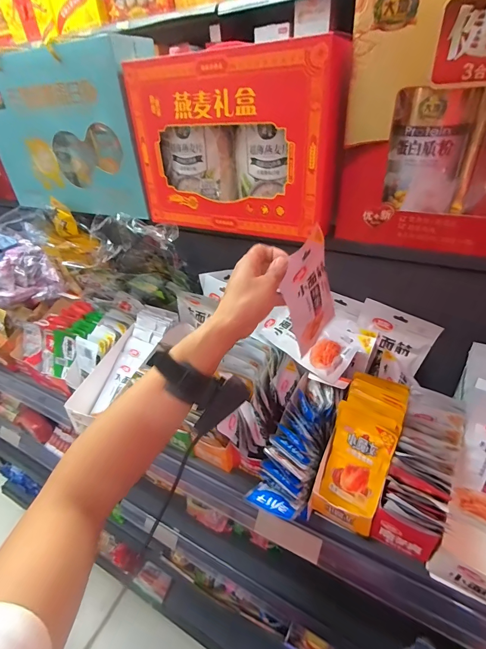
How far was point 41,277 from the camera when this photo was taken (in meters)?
0.893

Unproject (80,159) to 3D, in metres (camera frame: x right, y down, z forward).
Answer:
(-0.358, -0.363, 0.741)

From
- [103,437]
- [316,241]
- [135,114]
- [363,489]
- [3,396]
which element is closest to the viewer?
[103,437]

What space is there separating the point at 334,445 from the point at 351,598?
55.3cm

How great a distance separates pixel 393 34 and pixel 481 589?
2.163 feet

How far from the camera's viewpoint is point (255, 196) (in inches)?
22.43

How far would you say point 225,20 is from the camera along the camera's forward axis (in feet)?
5.696

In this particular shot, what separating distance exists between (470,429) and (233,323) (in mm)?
357

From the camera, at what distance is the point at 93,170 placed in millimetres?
754

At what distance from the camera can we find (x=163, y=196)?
659 mm

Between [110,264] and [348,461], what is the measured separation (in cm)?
65.6

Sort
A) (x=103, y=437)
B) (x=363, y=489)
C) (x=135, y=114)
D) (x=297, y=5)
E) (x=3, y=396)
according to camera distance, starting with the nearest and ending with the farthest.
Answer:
(x=103, y=437)
(x=363, y=489)
(x=135, y=114)
(x=3, y=396)
(x=297, y=5)

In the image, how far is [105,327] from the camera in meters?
0.731

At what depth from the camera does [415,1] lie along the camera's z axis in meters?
0.377

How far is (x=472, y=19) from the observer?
362 mm

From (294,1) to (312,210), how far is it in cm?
167.2

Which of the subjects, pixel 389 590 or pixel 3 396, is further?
pixel 3 396

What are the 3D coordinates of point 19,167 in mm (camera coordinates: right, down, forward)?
(-564, -395, 850)

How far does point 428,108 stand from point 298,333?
327 mm

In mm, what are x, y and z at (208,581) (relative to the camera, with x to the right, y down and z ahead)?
(-98, 723, 950)

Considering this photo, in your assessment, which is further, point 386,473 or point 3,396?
point 3,396

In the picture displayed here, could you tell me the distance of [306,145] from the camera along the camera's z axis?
48.4 centimetres

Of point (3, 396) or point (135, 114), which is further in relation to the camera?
point (3, 396)
